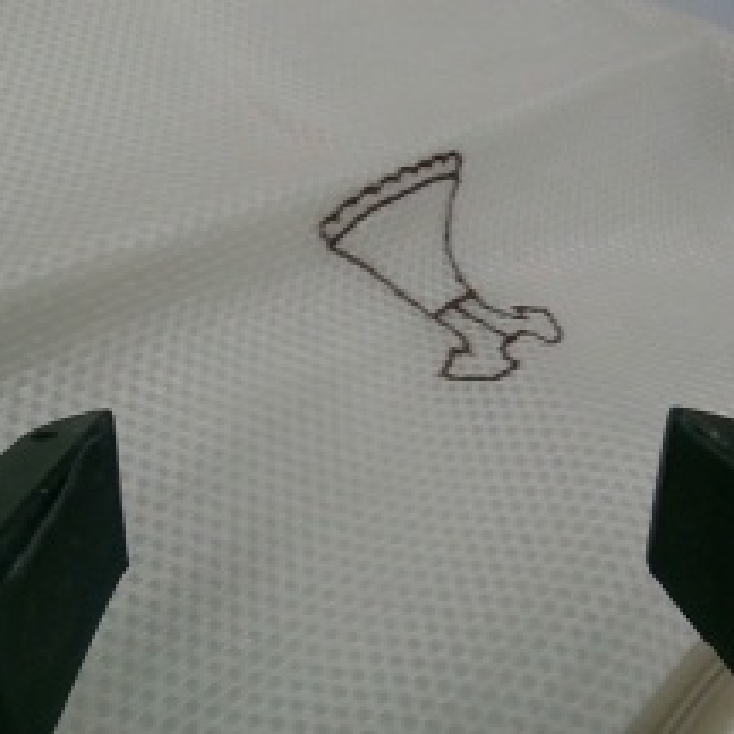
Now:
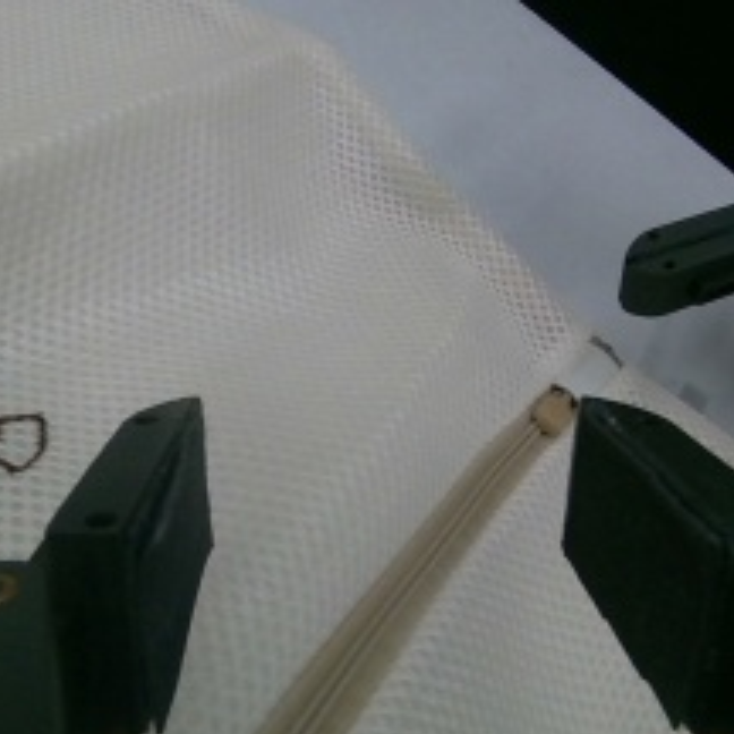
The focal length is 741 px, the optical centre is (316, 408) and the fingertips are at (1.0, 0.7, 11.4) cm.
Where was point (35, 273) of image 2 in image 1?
[528, 203]
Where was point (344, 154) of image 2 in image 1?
out of view
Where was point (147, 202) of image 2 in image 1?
[604, 157]
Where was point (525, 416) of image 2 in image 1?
out of view
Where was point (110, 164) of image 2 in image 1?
[579, 123]
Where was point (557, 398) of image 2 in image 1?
out of view
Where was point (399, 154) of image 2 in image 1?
out of view
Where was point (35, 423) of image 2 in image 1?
[545, 314]
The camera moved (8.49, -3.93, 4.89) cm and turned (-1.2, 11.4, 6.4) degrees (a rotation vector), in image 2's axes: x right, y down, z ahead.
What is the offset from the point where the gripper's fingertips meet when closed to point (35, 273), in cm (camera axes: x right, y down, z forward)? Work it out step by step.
Match in image 1: (528, 203)
Lens distortion: small
Without the rotation = (528, 203) rotated by (1.2, -11.4, -6.4) degrees = (352, 179)
Shift in x = 352 - 35 = 317 px
Pixels from centre = 352 - 316 = 36 px
Depth = (focal length * move right - pixels from centre * move ahead) / shift = (741 * 8.49 - 36 * 4.89) / 317 = (6291.09 - 176.04) / 317 = 6115.05 / 317 = 19.3 cm
Right of the camera = (x - centre x) * depth / focal length = (35 - 316) * 19.3 / 741 = -7.3 cm
Down from the camera = (y - centre y) * depth / focal length = (273 - 408) * 19.3 / 741 = -3.5 cm
From the fingertips = (right, down, depth) - fingertips = (-7.3, -3.5, 19.3) - (1.0, 0.7, 11.4) = (-8.3, -4.2, 7.9) cm
Between the fingers? no
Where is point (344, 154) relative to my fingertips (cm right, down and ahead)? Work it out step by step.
Match in image 1: out of view, so can't triangulate
Depth by eye ~ 26.3 cm
Right of the camera = (x - centre x) * depth / focal length = (344 - 316) * 26.3 / 741 = 1.0 cm
Down from the camera = (y - centre y) * depth / focal length = (154 - 408) * 26.3 / 741 = -9.0 cm
From the fingertips = (right, down, depth) - fingertips = (1.0, -9.0, 26.3) - (1.0, 0.7, 11.4) = (0.0, -9.7, 14.9) cm
Between the fingers? no
